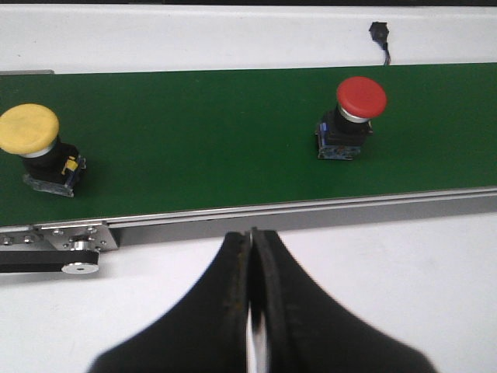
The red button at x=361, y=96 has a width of 3.7 cm.
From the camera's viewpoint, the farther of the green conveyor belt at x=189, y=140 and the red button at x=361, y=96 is the green conveyor belt.
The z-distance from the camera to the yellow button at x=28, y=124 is 24.4 cm.
